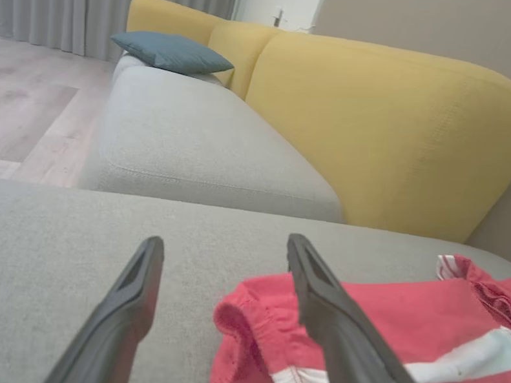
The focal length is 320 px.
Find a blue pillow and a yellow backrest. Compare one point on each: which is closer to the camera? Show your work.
Blue pillow: at (169, 53), depth ~ 150.3 cm
Yellow backrest: at (407, 122), depth ~ 64.0 cm
Depths: 64.0 < 150.3
Closer to the camera: yellow backrest
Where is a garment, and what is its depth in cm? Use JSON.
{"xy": [459, 345], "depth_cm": 23.6}
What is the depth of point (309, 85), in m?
1.02
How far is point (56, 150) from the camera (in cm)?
125.3
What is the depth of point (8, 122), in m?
1.35
